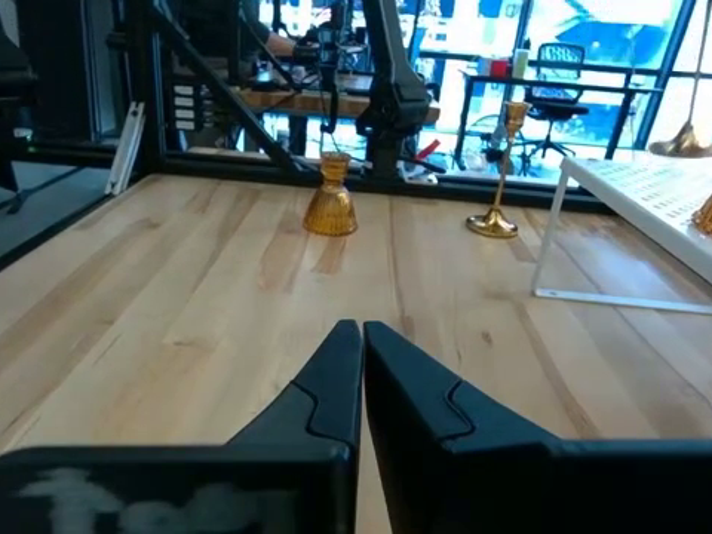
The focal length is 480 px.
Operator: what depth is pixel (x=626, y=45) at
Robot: Its depth is about 316.5 centimeters.
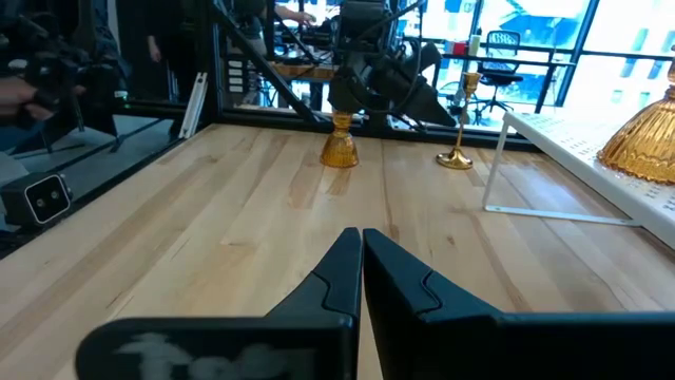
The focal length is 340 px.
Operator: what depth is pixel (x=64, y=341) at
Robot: Its depth is about 25.3 centimeters.
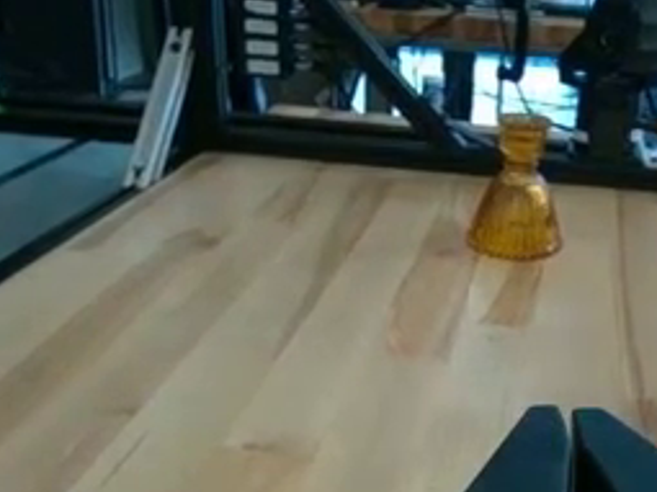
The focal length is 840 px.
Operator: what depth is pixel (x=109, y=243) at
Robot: Its depth is about 60.7 centimeters.
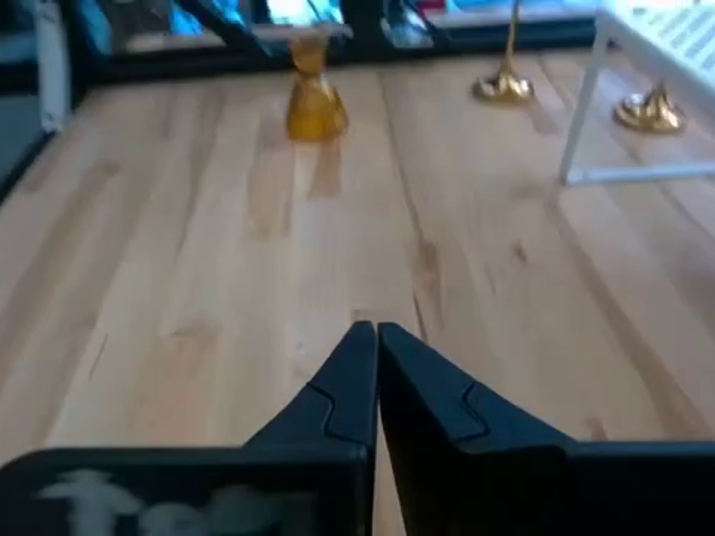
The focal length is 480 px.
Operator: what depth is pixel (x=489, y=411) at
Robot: Its depth is about 6.7 centimeters.
